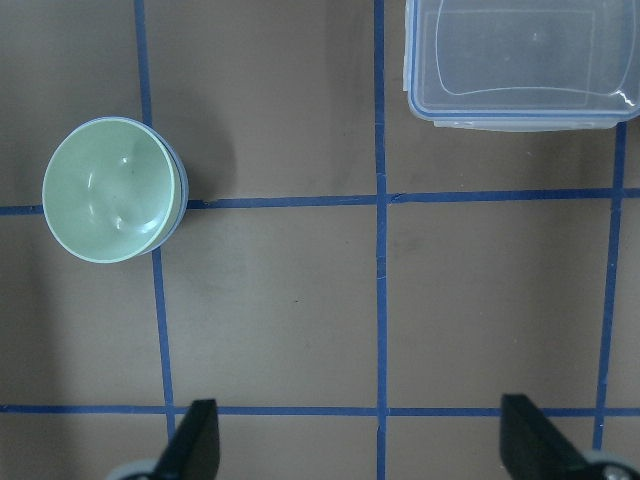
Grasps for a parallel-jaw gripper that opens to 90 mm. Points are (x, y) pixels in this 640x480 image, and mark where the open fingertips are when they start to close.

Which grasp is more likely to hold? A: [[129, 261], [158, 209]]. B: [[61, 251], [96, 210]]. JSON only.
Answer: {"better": "B", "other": "slips"}

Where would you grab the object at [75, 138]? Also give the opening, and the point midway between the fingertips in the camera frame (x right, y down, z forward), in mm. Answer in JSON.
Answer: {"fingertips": [[114, 109], [126, 186]], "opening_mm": 76, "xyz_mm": [-207, -89, 466]}

